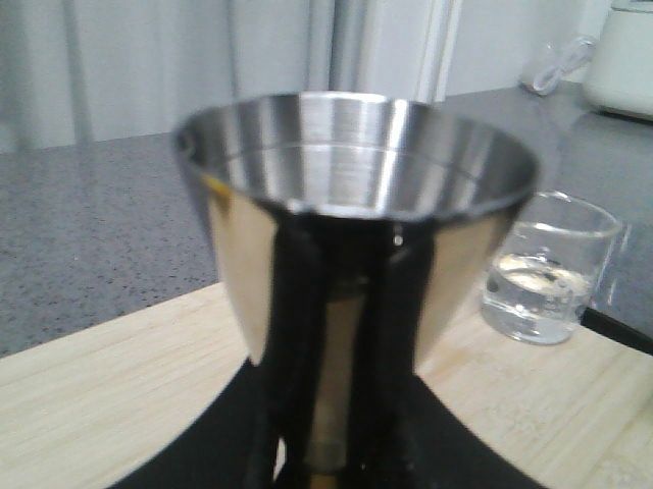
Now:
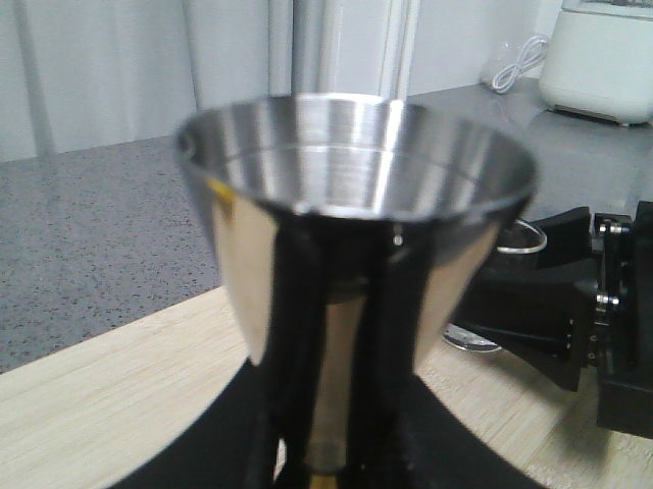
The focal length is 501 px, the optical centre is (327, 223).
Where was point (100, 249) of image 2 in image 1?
[136, 231]
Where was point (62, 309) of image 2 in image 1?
[97, 288]
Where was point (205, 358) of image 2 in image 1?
hidden
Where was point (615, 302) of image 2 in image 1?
moved
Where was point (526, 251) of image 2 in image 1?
[597, 232]
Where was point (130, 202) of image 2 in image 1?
[166, 189]
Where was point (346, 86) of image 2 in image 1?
[383, 84]
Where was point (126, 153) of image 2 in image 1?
[163, 144]
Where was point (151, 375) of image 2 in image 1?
[188, 352]
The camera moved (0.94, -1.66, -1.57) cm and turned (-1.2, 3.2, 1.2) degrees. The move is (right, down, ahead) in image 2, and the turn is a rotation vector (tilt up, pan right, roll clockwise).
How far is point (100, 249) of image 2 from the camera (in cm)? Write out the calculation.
In image 1: (136, 231)
Lens distortion: small
With the camera's turn undone = (136, 231) rotated by (1.2, -3.2, -1.2) degrees = (103, 225)
Shift in y = 225 - 249 = -24 px
Pixels from centre = 225 - 223 = 2 px
Depth = (focal length * move down - pixels from centre * move ahead) / shift = (501 * (-1.66) - 2 * (-1.57)) / (-24) = (-831.66 - (-3.14)) / (-24) = -828.52 / (-24) = 34.5 cm
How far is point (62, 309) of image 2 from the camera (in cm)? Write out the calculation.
In image 1: (97, 288)
Lens distortion: small
With the camera's turn undone = (97, 288) rotated by (1.2, -3.2, -1.2) degrees = (64, 284)
Shift in y = 284 - 309 = -25 px
Pixels from centre = 284 - 223 = 61 px
Depth = (focal length * move down - pixels from centre * move ahead) / shift = (501 * (-1.66) - 61 * (-1.57)) / (-25) = (-831.66 - (-95.77)) / (-25) = -735.89 / (-25) = 29.4 cm
